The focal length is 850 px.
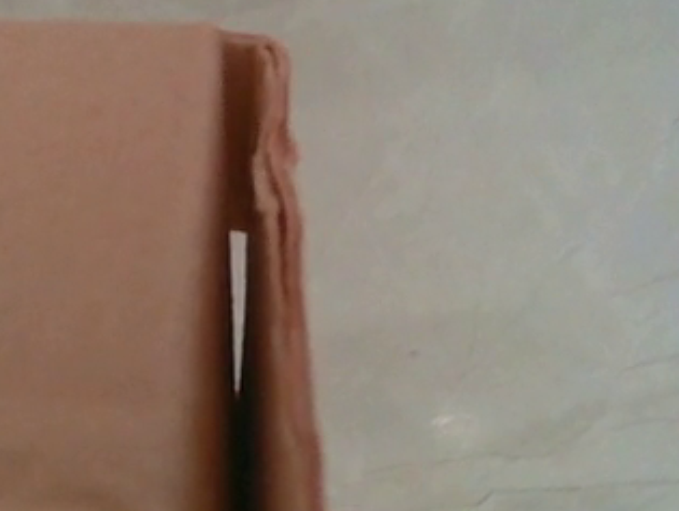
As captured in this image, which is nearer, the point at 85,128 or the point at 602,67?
the point at 85,128

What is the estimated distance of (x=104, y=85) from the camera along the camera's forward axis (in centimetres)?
12.9

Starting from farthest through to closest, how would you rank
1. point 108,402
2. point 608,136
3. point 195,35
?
point 608,136, point 195,35, point 108,402

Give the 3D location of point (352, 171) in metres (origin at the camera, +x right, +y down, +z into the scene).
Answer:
(0.002, -0.014, 0.147)

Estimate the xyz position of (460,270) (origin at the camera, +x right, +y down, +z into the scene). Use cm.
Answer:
(2.1, 0.3, 15.7)

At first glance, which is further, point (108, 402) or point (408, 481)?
point (408, 481)

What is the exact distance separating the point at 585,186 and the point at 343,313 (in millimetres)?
48

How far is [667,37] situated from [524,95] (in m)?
0.03

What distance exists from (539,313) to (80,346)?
87 mm

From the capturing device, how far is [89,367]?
0.370 ft

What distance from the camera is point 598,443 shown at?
175 millimetres

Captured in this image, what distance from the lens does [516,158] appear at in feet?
0.50

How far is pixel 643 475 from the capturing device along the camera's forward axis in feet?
0.59

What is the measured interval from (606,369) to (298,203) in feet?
0.23

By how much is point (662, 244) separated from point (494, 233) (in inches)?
1.25

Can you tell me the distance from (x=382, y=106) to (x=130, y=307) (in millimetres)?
56

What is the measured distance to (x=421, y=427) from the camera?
16.6 centimetres

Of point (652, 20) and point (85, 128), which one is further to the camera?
point (652, 20)

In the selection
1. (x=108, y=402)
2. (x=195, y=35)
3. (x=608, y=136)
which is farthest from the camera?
(x=608, y=136)

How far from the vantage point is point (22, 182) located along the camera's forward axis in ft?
0.40

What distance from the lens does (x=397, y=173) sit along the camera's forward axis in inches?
5.85

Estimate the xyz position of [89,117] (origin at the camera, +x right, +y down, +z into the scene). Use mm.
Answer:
(-39, -21, 127)

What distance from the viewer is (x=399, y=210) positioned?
151 mm
